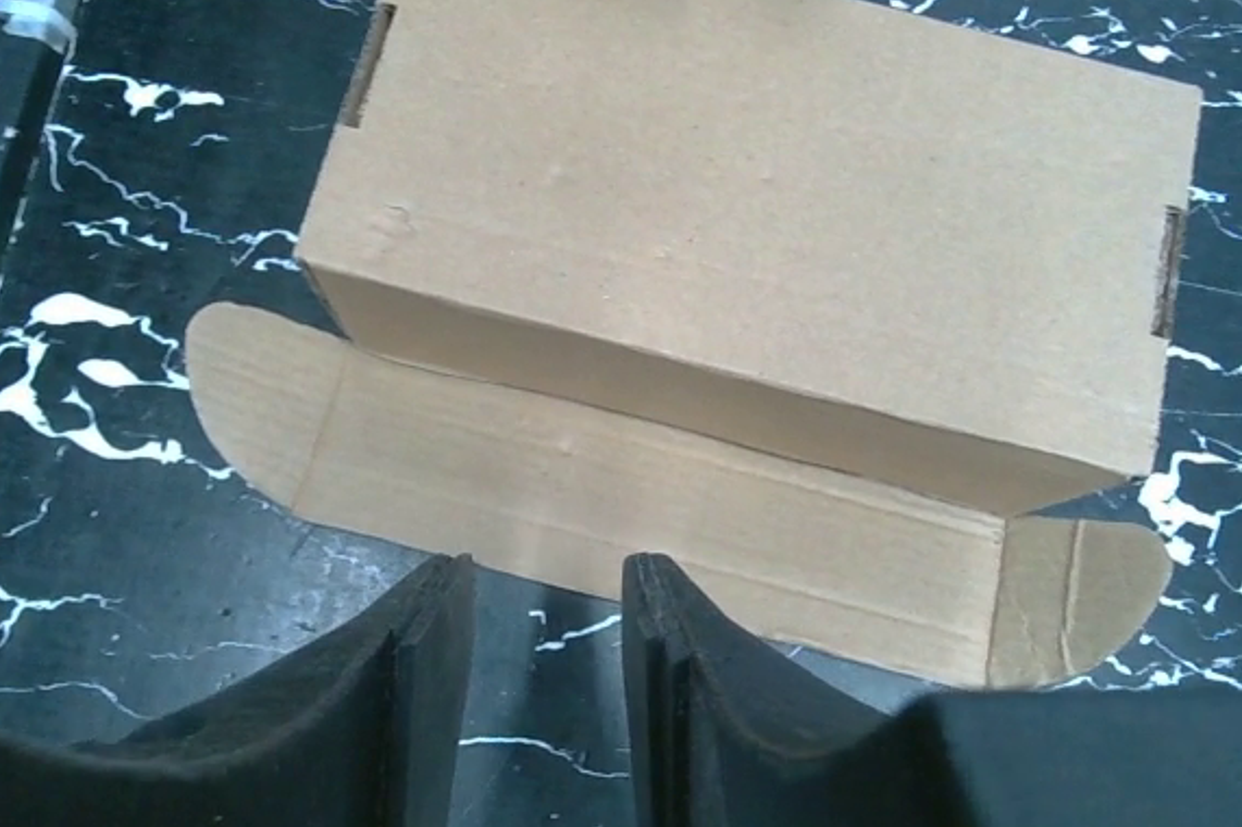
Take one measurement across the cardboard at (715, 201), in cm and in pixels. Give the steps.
Actual size ≈ 17.7 cm
Opposite edges: (346, 107), (1167, 318)
Apparent size = sqrt((1167 - 346)^2 + (318 - 107)^2) = 848 px
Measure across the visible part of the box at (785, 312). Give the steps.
Actual size ≈ 17.8 cm
Opposite edges: (316, 191), (1158, 409)
Apparent size = sqrt((1158 - 316)^2 + (409 - 191)^2) = 870 px
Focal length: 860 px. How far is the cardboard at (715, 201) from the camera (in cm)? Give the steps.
Distance = focal length * actual size / apparent size = 860 * 17.7 / 848 = 18.0 cm
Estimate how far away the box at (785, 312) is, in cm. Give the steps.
Distance = focal length * actual size / apparent size = 860 * 17.8 / 870 = 17.6 cm
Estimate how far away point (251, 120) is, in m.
0.233
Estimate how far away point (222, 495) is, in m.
0.215
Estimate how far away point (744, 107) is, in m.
0.182
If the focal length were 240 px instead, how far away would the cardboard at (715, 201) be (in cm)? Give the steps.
Distance = focal length * actual size / apparent size = 240 * 17.7 / 848 = 5.0 cm
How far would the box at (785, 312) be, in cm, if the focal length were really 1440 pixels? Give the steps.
Distance = focal length * actual size / apparent size = 1440 * 17.8 / 870 = 29.5 cm
